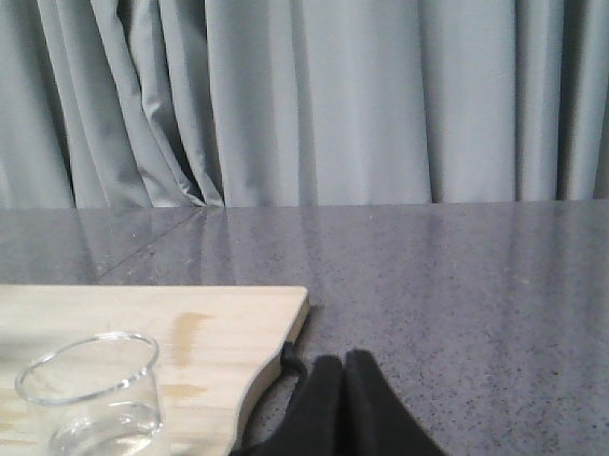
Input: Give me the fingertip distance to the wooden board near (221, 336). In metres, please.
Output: 0.239 m
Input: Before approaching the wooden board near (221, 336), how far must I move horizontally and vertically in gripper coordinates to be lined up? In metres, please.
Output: 0.080 m left, then 0.102 m down
